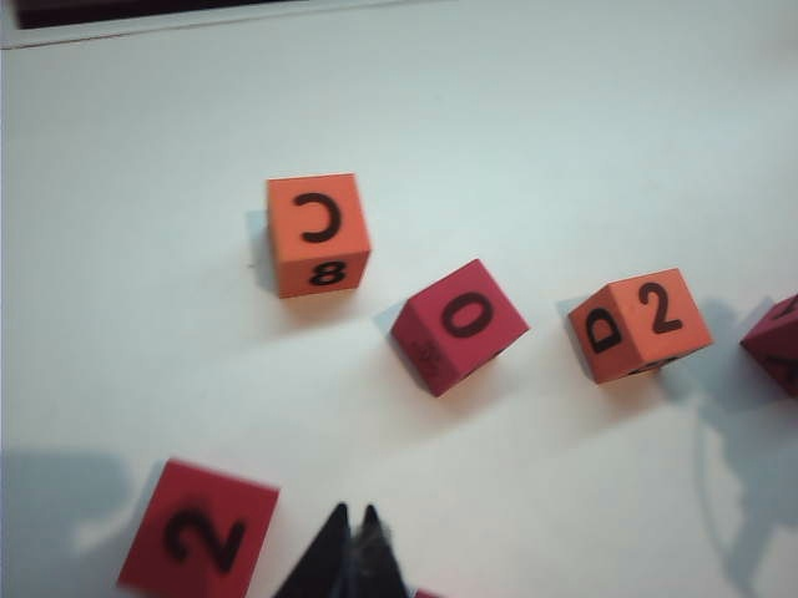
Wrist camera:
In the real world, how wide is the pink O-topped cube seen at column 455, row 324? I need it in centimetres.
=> Roughly 7 cm.
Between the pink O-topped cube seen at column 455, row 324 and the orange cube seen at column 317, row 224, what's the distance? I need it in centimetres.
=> Roughly 9 cm in a straight line.
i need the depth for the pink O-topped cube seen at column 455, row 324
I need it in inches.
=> Somewhere near 12 in.
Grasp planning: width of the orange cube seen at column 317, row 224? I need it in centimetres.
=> It measures about 5 cm.
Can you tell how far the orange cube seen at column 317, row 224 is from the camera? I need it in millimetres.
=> The depth is 308 mm.
